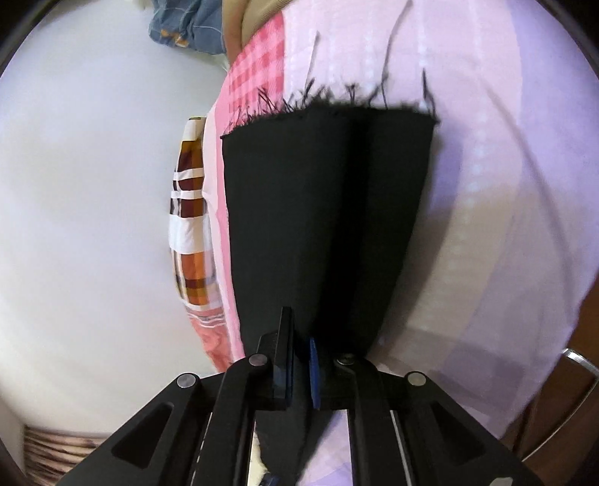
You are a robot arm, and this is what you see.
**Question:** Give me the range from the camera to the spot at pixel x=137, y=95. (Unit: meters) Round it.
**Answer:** 0.43 meters, roughly.

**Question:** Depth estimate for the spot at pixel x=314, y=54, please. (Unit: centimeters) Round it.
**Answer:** Its depth is about 9 centimeters.

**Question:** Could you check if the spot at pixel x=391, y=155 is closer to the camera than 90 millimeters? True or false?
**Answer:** true

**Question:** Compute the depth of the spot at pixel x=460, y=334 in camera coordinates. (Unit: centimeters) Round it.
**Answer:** The spot at pixel x=460, y=334 sits about 6 centimeters away.

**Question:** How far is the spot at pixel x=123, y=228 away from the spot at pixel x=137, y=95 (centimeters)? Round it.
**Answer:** They're about 41 centimeters apart.

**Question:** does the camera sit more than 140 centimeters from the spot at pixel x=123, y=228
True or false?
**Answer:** false

